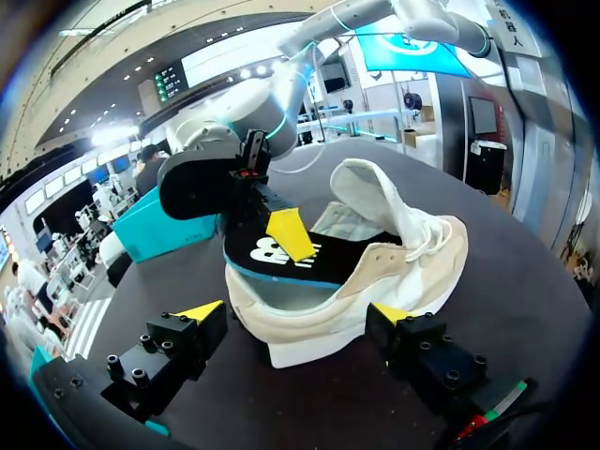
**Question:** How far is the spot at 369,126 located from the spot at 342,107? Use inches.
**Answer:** They're about 45.7 in apart.

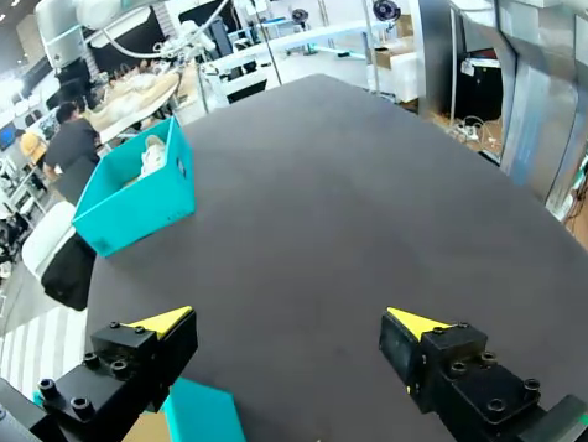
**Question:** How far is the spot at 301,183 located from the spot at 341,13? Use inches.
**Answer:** They're about 180.3 in apart.

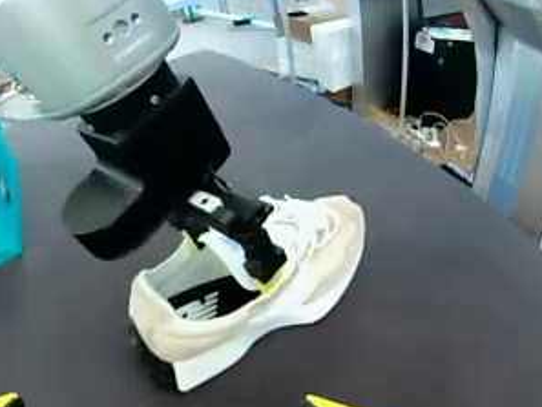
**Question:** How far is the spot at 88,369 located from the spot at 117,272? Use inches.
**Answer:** They're about 5.6 in apart.

